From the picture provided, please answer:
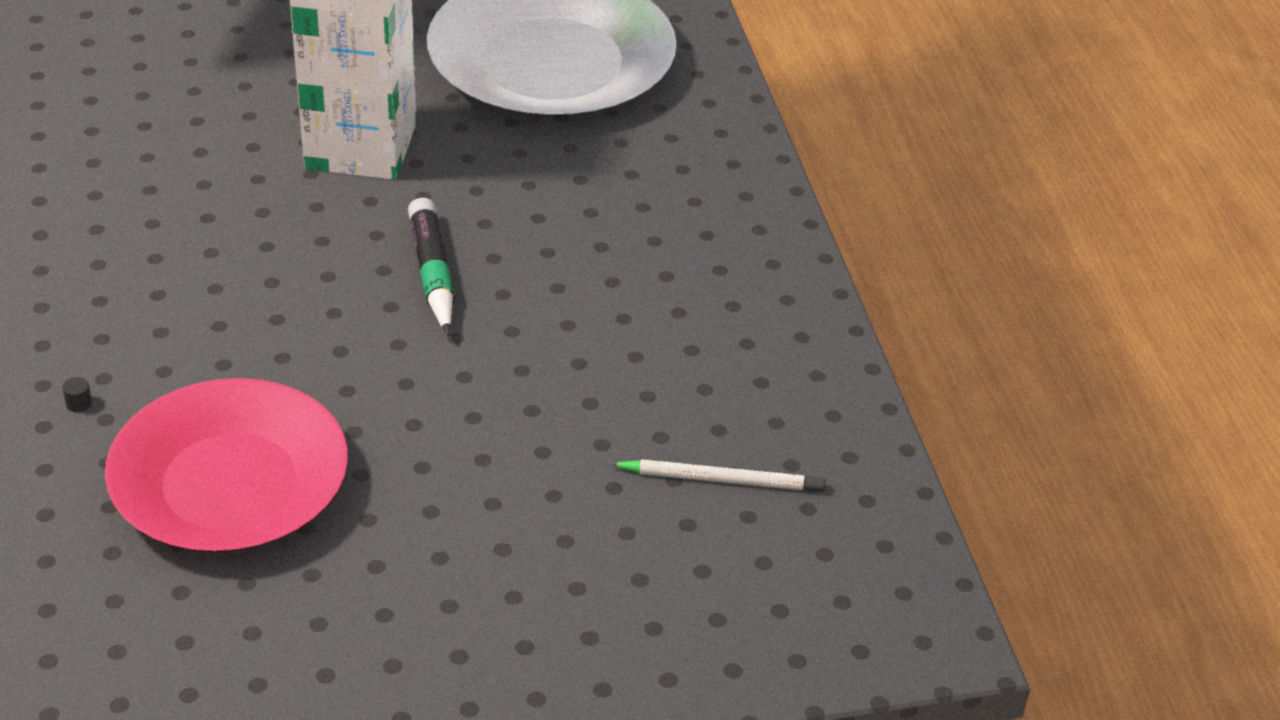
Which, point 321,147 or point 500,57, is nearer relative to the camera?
point 321,147

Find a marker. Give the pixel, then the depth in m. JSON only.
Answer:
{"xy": [432, 260], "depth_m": 1.410}

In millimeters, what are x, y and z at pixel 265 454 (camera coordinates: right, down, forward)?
(-227, 57, 1294)

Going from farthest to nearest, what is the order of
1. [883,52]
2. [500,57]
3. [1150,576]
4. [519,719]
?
[883,52], [1150,576], [500,57], [519,719]

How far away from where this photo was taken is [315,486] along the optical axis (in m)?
1.265

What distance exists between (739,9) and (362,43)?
1.469 metres

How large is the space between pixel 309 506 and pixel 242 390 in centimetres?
10.7

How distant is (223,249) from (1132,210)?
142.1cm

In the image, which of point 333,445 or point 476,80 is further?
point 476,80

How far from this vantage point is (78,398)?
131.2 centimetres

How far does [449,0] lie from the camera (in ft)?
5.345

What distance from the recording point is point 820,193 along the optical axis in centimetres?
255.5

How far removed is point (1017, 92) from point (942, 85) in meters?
0.096

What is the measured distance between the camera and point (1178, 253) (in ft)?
8.201

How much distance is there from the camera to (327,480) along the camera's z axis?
49.74 inches

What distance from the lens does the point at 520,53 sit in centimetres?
161.1

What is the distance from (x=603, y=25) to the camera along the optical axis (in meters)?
1.639

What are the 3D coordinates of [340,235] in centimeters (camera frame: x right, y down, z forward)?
(-20.4, -8.5, 145.4)
